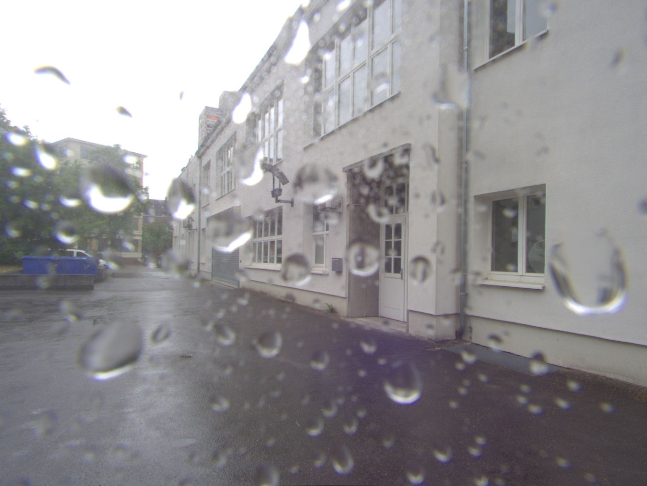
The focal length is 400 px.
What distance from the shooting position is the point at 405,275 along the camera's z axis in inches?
353

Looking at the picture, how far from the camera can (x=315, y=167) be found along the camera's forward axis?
37.6ft

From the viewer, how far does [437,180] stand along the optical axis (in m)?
6.96

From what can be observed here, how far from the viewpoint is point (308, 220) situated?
12280 millimetres

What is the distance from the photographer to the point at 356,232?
9.70 metres

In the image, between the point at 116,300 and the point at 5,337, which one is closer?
the point at 5,337

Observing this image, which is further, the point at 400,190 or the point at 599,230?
the point at 400,190

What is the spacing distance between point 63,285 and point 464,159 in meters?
15.1

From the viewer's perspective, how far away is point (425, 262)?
283 inches

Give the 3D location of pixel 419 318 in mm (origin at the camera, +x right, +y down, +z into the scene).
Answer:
(1789, 1344, 7284)

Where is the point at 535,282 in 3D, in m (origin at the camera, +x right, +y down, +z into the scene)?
(3.37, 0.60, 6.24)

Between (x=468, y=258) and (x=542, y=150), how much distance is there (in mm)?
2086

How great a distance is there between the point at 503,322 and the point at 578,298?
1278 millimetres

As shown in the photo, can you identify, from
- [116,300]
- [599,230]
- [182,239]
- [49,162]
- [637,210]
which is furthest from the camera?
[182,239]

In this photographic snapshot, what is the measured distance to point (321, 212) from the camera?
40.6 feet

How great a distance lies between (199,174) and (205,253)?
556 cm

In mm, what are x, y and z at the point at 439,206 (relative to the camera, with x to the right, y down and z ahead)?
(2051, -610, 6952)

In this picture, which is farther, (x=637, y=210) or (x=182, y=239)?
(x=182, y=239)

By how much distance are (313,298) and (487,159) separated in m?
6.33

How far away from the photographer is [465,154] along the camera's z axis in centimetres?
700

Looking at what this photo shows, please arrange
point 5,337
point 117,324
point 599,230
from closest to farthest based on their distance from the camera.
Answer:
point 599,230
point 5,337
point 117,324

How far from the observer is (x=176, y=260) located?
131 ft

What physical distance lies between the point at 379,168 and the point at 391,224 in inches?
58.5
